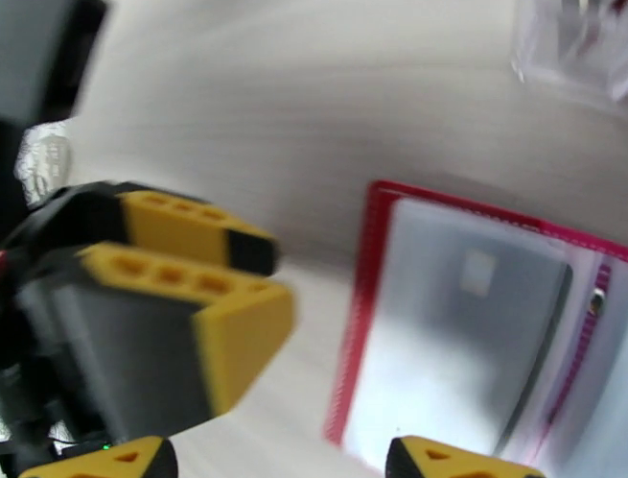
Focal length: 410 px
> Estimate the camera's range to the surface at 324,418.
0.158 meters
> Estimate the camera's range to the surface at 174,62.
0.231 meters
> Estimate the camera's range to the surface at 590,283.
0.090 meters
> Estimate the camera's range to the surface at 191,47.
0.217 meters
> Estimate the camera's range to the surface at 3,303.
0.085 meters
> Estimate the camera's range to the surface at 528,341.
0.103 meters
